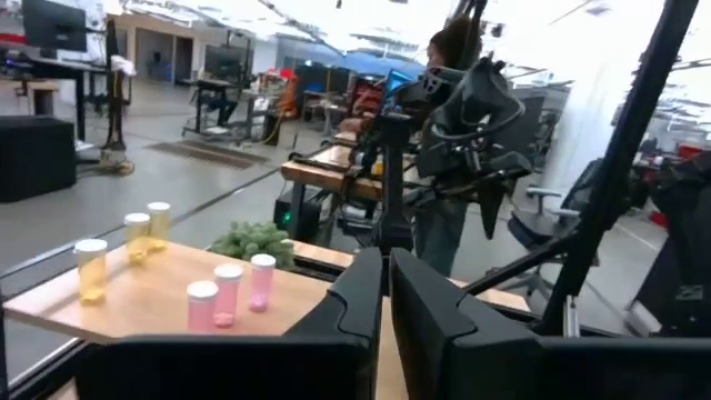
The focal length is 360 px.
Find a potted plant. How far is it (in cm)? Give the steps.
Position in the image: (252, 239)
Endpoints: (226, 234), (293, 250)
Apparent span = √((293 - 226)² + (250 - 234)²) = 69 px
Real span ≈ 12.2 cm
Depth = focal length × real span / apparent span = 360 × 12.2 / 69 = 63.7 cm
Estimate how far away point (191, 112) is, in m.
5.606
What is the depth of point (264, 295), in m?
0.405
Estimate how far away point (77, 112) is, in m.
3.623
